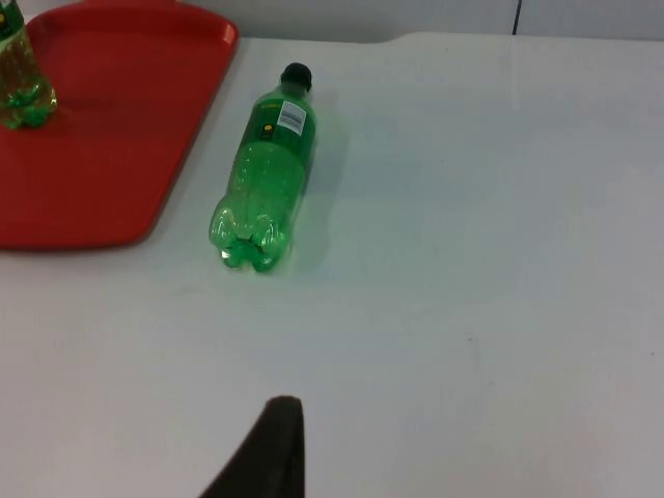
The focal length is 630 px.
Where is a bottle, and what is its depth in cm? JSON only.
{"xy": [252, 218], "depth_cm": 48.3}
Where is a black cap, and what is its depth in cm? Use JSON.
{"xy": [296, 73], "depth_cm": 62.4}
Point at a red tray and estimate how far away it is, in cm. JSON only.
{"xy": [135, 67], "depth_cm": 70.2}
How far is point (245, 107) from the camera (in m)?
0.65
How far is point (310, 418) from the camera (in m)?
0.43
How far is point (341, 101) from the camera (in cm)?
65.4
